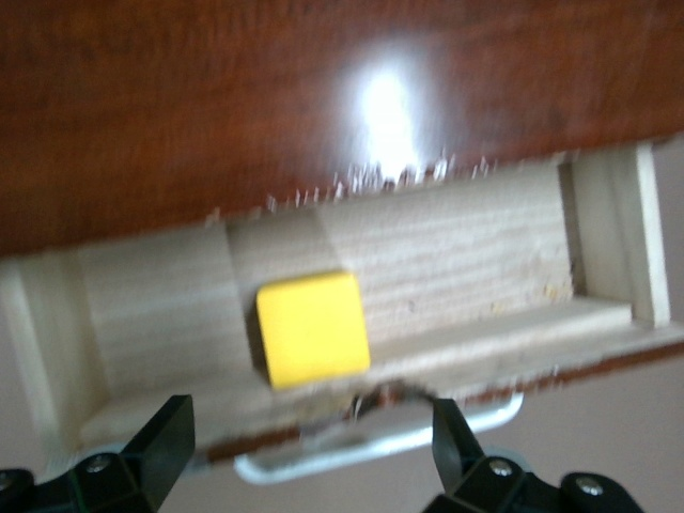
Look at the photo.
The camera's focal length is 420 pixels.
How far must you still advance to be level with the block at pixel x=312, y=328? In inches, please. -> 1.6 inches.
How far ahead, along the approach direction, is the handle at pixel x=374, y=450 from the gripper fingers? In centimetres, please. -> 5.8 centimetres more.
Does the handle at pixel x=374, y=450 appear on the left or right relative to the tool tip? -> My answer: right.
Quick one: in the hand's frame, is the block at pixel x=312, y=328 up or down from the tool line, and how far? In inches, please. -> Move the gripper 0.8 inches up.
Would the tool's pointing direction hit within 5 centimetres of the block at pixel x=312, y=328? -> Yes
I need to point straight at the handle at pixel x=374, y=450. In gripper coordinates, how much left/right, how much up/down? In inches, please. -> Move 1.1 inches right and 2.1 inches down.
